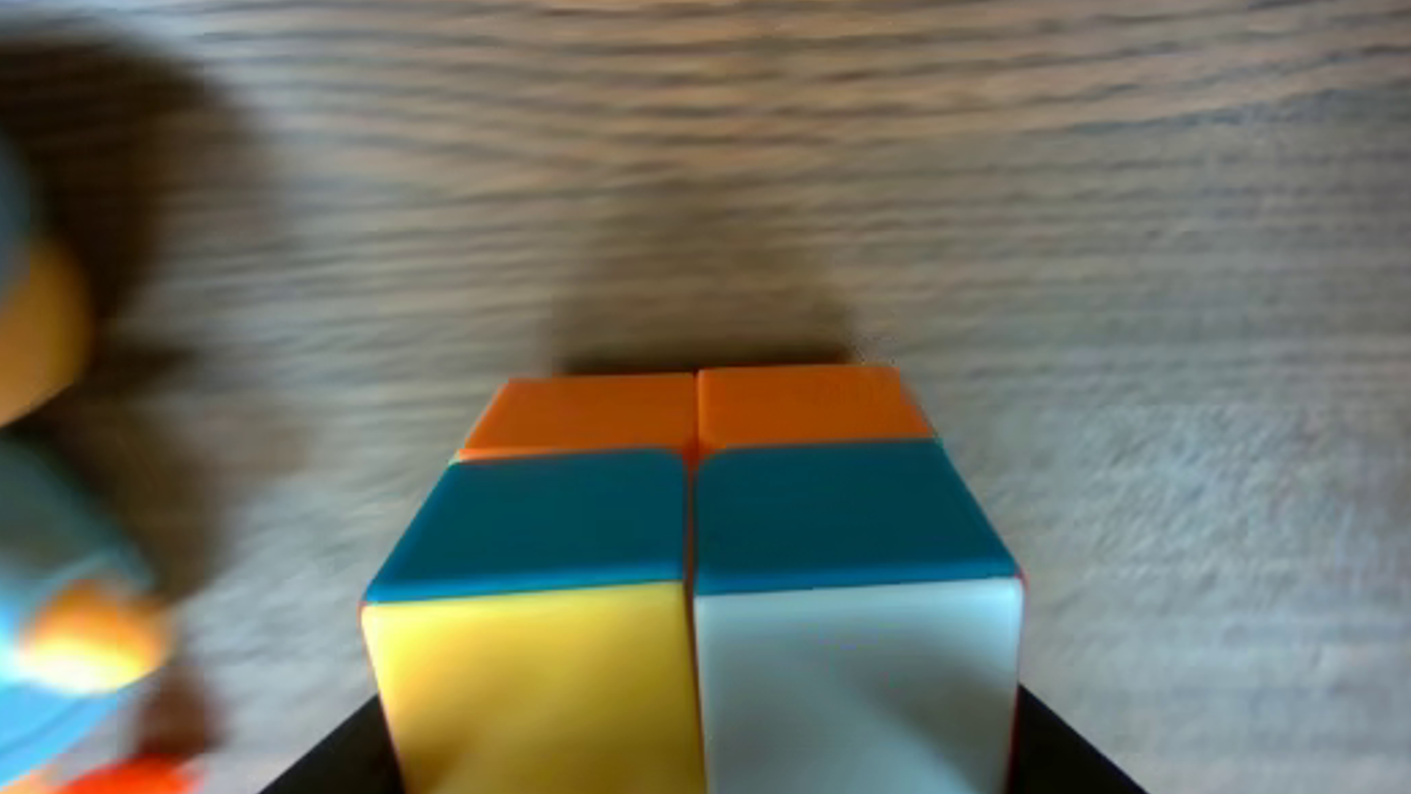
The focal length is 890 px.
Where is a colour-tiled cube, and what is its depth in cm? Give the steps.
Location: (523, 602)
Opposite edges: (373, 662), (688, 644)
Apparent span = √((688 - 373)² + (662 - 644)²) = 316 px
True span ≈ 2.5 cm
Distance = focal length × true span / apparent span = 890 × 2.5 / 316 = 7.0 cm
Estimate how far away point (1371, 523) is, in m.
0.13
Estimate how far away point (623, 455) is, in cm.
9.0
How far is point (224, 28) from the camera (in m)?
0.10
